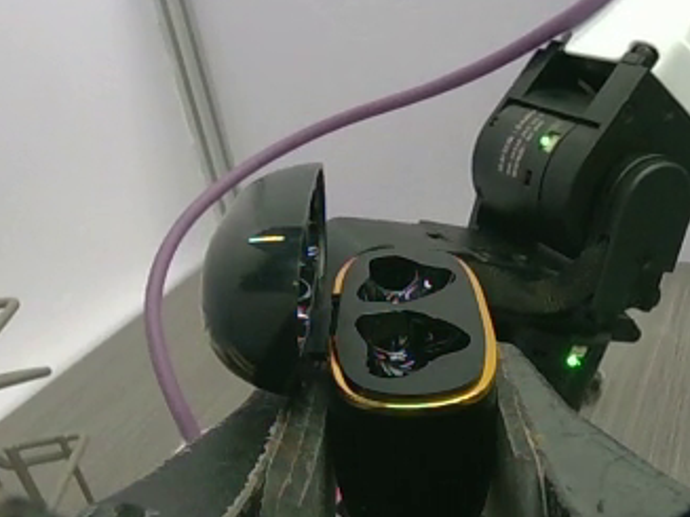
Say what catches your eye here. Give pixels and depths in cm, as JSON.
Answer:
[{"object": "charging case", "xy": [412, 378], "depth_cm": 11.1}]

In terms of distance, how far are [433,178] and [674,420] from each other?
42.1 centimetres

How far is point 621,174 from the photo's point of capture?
0.263m

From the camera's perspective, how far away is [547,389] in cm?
11.2

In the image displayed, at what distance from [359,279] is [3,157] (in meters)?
0.760

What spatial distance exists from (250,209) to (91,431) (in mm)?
652

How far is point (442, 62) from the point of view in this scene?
849mm

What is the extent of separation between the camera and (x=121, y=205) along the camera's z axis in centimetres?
94.1

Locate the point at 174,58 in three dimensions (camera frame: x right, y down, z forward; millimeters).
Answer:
(-198, -235, 995)

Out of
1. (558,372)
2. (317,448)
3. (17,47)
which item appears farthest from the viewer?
(17,47)

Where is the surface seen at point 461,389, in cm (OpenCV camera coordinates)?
(1.5, 1.7, 10.8)

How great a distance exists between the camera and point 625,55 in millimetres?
273

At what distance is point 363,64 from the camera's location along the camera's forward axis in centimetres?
89.7

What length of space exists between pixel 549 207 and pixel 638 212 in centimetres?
2.9

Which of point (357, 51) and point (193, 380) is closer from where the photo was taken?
point (193, 380)

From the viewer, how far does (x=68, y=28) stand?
0.868m

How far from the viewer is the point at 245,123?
3.331 feet

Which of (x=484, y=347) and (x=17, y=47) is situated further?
(x=17, y=47)
